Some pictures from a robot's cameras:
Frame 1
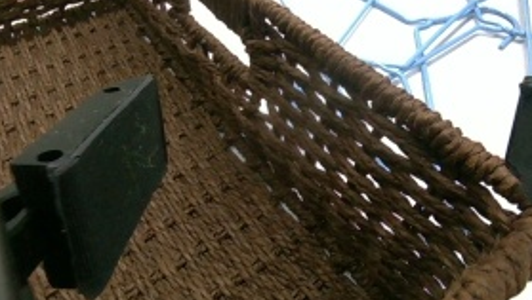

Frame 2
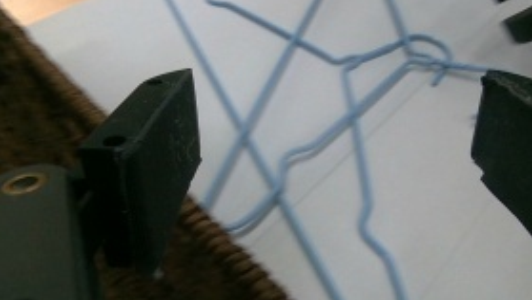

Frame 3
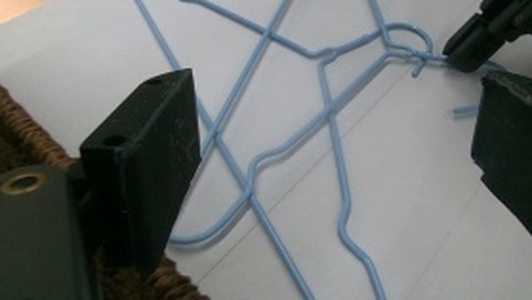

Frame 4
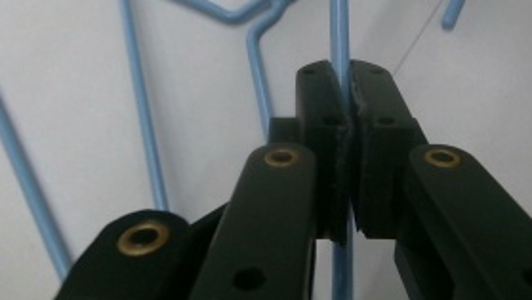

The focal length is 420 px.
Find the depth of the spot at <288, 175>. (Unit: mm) 73
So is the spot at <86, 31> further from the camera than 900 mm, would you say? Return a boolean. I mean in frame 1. false
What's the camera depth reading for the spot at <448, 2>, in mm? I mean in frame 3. 366
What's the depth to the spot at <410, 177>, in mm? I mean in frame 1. 140
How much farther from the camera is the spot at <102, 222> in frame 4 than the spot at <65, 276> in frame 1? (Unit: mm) 82
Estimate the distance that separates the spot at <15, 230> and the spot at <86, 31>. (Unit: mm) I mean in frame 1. 330
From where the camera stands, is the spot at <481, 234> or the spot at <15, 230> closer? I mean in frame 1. spot at <15, 230>
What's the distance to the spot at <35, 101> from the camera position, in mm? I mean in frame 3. 318
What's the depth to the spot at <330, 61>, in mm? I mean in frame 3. 326
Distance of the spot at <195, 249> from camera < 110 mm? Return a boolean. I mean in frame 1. false
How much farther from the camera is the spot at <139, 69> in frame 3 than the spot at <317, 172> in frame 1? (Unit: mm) 142
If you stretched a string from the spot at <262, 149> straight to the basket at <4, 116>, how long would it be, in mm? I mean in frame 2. 185
